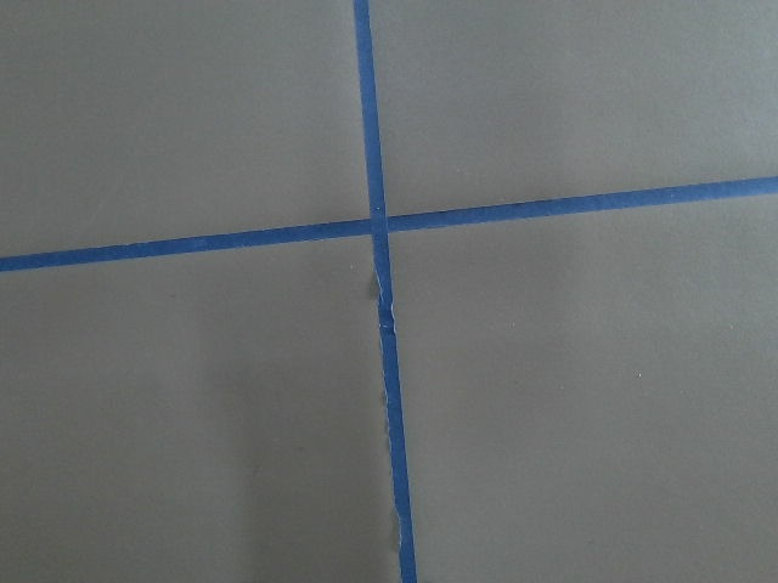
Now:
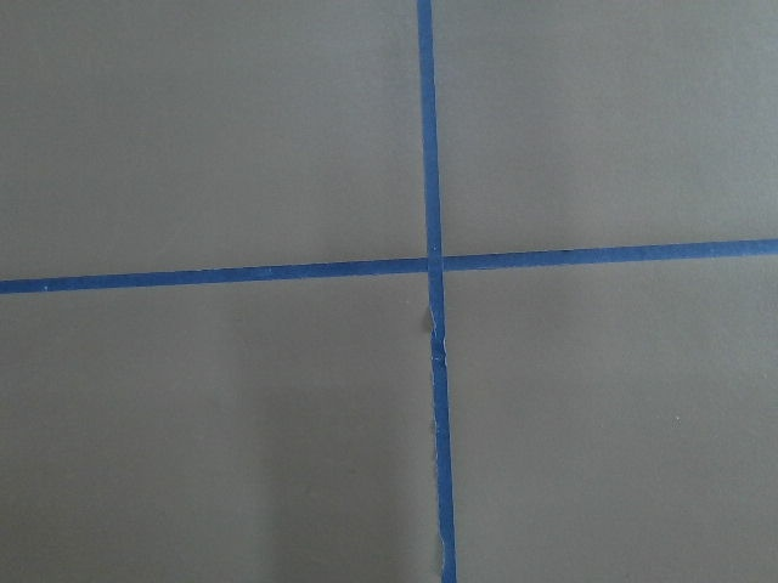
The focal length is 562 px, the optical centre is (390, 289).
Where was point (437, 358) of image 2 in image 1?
[385, 326]
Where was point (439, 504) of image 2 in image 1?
[393, 479]
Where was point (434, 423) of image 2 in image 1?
[385, 394]
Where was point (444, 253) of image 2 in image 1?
[388, 213]
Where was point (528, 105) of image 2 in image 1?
[471, 47]
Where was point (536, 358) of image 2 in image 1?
[490, 320]
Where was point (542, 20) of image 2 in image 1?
out of view
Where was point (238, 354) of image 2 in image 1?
[175, 331]
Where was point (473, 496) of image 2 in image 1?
[429, 468]
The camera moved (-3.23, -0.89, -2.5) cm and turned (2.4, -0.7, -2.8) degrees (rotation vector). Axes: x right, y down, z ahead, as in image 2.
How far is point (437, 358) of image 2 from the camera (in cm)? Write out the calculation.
Same point in image 1: (385, 326)
Lens distortion: small
Without the rotation = (385, 326) rotated by (-2.4, 0.7, 2.8) degrees = (389, 350)
Shift in x = 389 - 437 = -48 px
Pixels from centre = 389 - 390 = -1 px
Depth = (focal length · move right - pixels from centre · move ahead) / shift = (562 · (-3.23) - (-1) · (-2.5)) / (-48) = (-1815.26 - 2.5) / (-48) = -1817.76 / (-48) = 37.9 cm
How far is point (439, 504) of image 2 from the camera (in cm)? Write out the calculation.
Same point in image 1: (393, 479)
Lens distortion: small
Without the rotation = (393, 479) rotated by (-2.4, 0.7, 2.8) degrees = (390, 506)
Shift in x = 390 - 439 = -49 px
Pixels from centre = 390 - 390 = 0 px
Depth = (focal length · move right - pixels from centre · move ahead) / shift = (562 · (-3.23) - 0 · (-2.5)) / (-49) = (-1815.26 - 0) / (-49) = -1815.26 / (-49) = 37.0 cm
